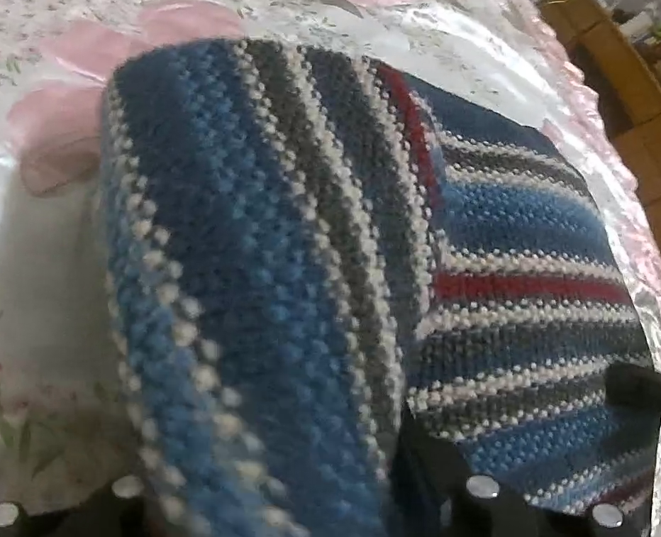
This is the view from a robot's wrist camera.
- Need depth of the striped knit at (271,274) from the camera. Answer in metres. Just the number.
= 0.078
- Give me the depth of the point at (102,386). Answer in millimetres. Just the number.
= 102
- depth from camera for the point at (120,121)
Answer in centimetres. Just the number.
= 8.7
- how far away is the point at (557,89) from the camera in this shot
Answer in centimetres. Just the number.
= 54.2
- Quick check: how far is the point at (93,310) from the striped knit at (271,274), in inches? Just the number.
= 2.5
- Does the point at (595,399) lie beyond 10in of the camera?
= no
